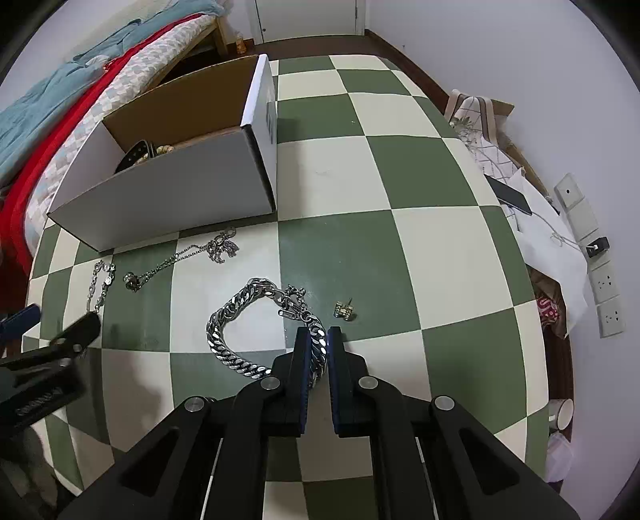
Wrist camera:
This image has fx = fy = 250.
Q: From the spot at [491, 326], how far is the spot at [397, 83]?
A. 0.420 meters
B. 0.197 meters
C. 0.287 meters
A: C. 0.287 meters
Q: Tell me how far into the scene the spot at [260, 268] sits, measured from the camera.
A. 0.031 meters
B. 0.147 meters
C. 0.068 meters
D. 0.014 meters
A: B. 0.147 meters
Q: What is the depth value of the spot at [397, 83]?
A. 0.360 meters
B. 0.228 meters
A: B. 0.228 meters
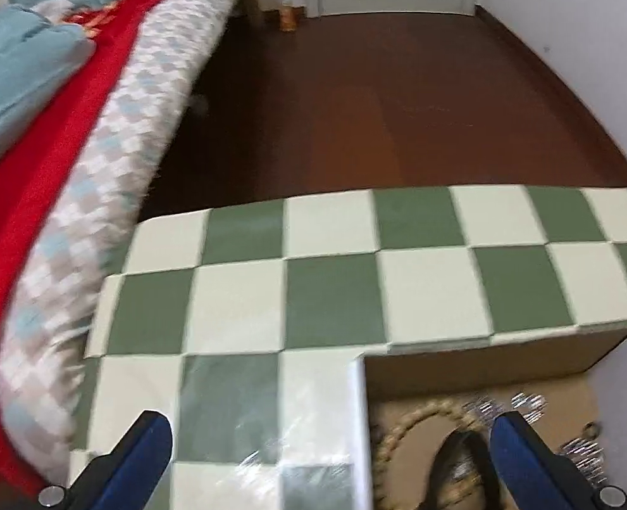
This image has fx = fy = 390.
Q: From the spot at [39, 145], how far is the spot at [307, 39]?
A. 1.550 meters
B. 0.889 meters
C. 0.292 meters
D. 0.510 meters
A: A. 1.550 meters
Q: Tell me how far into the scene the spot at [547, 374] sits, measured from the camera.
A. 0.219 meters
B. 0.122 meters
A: A. 0.219 meters
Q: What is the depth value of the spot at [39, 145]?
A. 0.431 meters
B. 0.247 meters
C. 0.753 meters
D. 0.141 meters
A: A. 0.431 meters
